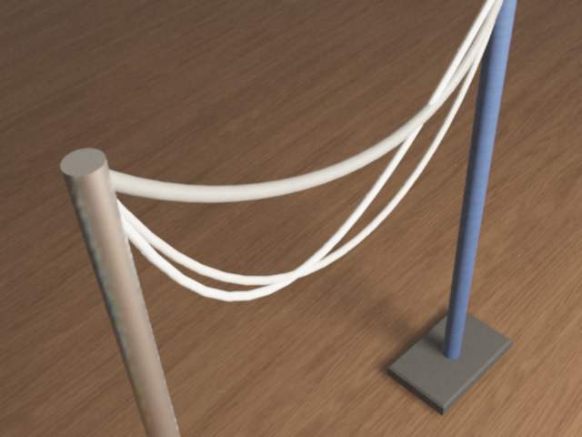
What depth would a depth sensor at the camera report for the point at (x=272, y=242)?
About 85 cm.

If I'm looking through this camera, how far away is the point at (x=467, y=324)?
About 73 cm.

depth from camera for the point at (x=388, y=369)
About 70 cm.

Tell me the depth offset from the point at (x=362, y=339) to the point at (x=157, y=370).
About -36 cm.

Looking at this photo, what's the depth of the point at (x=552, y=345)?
About 73 cm.

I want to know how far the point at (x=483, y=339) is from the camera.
About 72 cm.

